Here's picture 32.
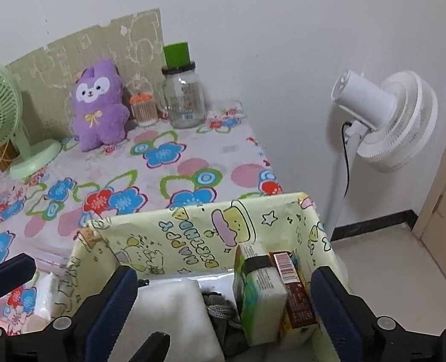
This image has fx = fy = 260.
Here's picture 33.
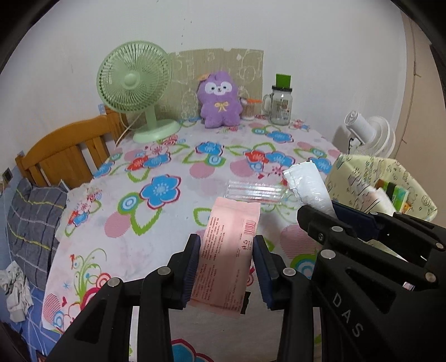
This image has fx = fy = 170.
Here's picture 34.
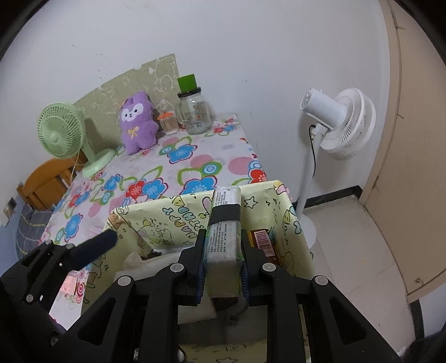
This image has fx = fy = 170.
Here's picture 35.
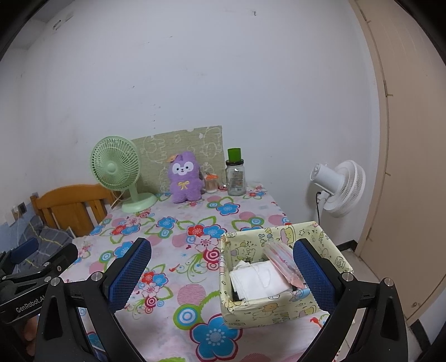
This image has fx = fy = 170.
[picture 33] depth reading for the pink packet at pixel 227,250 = 115 millimetres.
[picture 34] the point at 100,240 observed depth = 113 millimetres.
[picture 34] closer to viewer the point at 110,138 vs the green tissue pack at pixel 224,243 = The green tissue pack at pixel 224,243.
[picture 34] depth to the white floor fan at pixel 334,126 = 465 millimetres.
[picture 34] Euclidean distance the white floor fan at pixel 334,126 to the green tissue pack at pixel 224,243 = 593 millimetres.
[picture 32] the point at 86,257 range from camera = 188 millimetres.
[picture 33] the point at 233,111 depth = 508 millimetres.
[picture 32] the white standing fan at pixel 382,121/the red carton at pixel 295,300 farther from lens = The white standing fan.
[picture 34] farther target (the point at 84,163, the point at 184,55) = The point at 84,163.
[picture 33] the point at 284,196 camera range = 288 millimetres.
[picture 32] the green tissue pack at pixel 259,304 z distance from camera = 156 millimetres.
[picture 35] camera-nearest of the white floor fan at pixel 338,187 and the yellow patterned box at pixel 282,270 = The yellow patterned box.
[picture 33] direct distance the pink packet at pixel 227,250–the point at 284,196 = 204 millimetres.
